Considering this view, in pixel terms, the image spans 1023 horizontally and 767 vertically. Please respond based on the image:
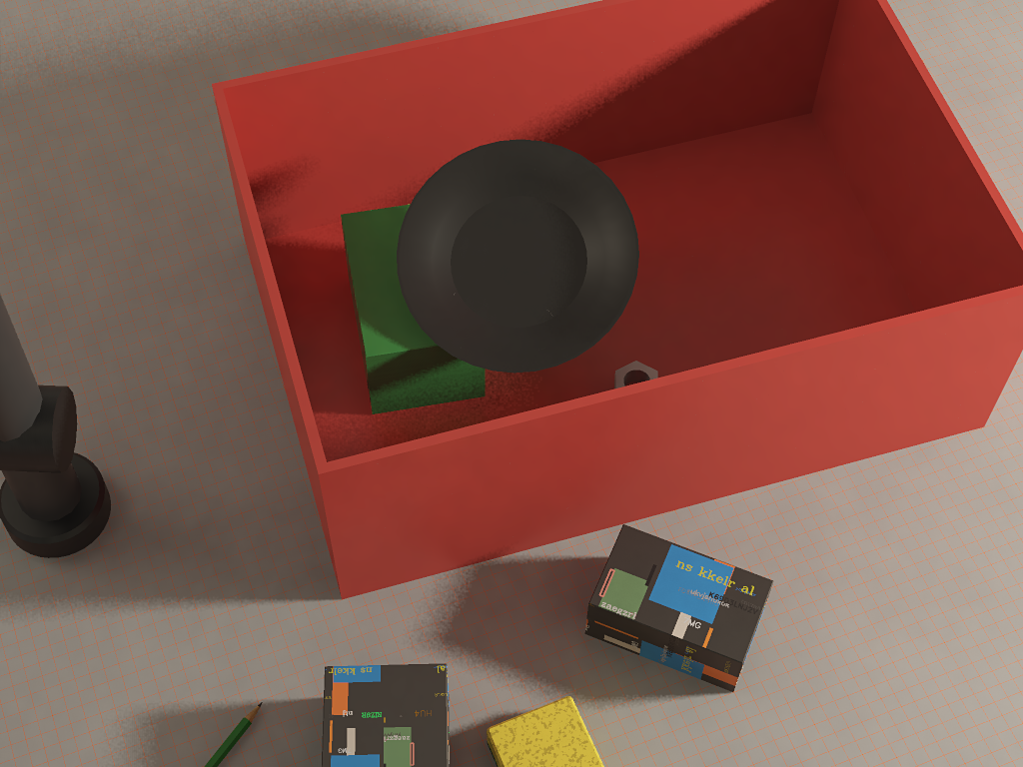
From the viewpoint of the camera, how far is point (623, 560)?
4.418ft

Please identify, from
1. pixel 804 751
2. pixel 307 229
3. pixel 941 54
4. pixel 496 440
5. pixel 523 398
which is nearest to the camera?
pixel 496 440

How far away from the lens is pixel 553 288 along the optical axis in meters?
1.43

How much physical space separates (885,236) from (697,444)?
36.4cm

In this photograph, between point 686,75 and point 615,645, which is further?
point 686,75

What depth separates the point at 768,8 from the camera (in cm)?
153.0

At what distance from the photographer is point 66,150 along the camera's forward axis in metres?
1.65

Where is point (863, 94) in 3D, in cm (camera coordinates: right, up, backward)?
(33.3, 27.3, -154.9)

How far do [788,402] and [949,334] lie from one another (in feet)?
0.46

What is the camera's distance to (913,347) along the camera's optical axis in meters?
1.32

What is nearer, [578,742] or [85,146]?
[578,742]

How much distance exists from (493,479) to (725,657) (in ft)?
0.77

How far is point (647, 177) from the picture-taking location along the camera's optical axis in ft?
5.37

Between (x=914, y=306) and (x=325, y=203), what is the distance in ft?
1.87

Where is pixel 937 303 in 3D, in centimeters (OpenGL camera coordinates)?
(39.1, 7.4, -150.3)

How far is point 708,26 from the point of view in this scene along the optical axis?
152.6 cm

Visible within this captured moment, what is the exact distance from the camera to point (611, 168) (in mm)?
1644
